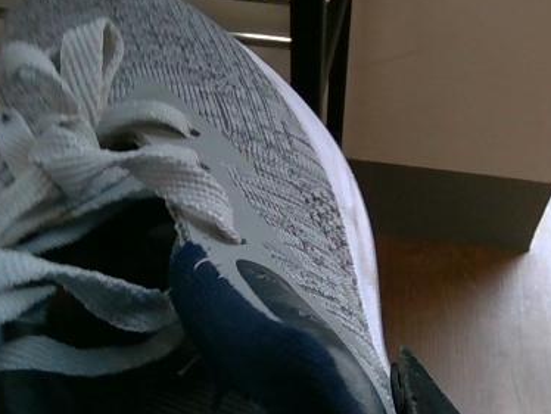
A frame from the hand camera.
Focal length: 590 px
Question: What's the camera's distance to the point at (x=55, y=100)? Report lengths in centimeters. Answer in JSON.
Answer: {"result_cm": 11.8}

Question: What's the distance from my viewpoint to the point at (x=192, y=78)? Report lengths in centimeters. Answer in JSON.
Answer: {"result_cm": 13.8}

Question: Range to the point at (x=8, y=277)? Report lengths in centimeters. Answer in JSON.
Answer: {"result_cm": 9.9}

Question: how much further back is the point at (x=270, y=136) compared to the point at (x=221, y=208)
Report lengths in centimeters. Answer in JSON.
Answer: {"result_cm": 3.0}

